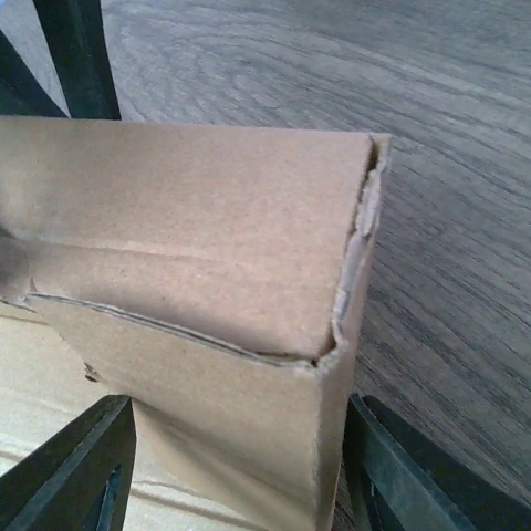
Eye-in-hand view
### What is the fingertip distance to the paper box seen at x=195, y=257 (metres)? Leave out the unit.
0.042

